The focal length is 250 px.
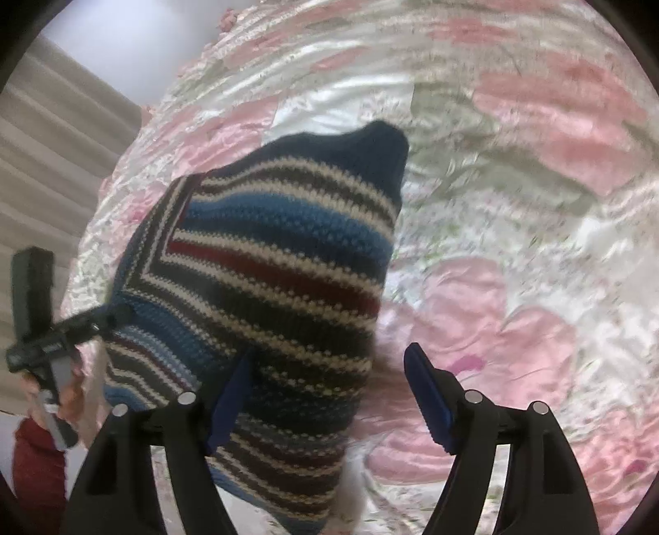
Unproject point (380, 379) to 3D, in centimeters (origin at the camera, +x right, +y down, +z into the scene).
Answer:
(3.5, 6.9, 16.3)

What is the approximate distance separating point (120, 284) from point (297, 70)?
1.229 feet

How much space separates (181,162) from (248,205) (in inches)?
11.43

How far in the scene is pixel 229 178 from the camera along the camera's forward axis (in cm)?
17.4

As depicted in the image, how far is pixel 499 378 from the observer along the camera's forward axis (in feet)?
0.436

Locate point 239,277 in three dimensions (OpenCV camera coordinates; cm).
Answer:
(-4.8, -0.1, 13.0)

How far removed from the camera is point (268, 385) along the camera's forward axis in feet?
0.382

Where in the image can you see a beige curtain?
(49, 156)

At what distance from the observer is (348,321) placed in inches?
4.78

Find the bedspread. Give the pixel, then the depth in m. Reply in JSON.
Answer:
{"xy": [514, 205], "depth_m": 0.155}

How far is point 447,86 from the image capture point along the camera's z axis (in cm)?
19.1

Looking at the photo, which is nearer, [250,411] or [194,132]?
[250,411]

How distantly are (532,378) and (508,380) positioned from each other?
0.020m

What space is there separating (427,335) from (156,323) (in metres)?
0.204

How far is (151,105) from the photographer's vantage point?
476 millimetres

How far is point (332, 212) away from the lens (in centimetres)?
12.2

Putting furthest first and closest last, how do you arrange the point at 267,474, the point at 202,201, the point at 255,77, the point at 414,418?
the point at 255,77
the point at 202,201
the point at 414,418
the point at 267,474

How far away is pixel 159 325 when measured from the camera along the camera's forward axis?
0.161 meters

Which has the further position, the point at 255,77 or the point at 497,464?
the point at 255,77
